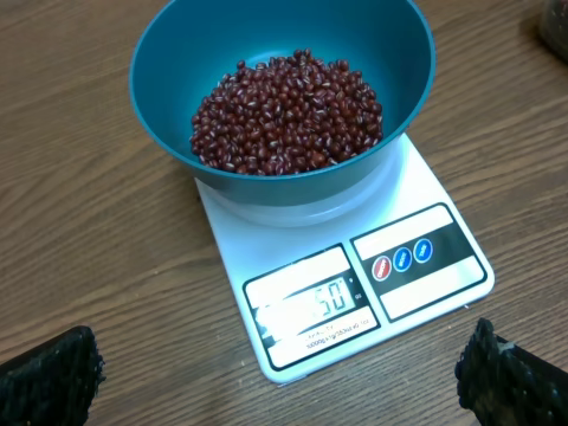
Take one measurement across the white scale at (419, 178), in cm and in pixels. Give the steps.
True size ≈ 15.1 cm
Edge pixels: (232, 288), (456, 208)
Size in pixels = √((456 - 232)² + (288 - 208)²) = 238 px
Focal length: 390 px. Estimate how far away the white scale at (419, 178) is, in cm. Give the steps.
Depth = focal length · true size / size in pixels = 390 · 15.1 / 238 = 24.7 cm
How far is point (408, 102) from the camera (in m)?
0.21
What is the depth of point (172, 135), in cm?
23.4
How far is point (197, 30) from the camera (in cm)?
25.4
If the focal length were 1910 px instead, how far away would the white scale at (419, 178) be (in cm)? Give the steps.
Depth = focal length · true size / size in pixels = 1910 · 15.1 / 238 = 121.2 cm
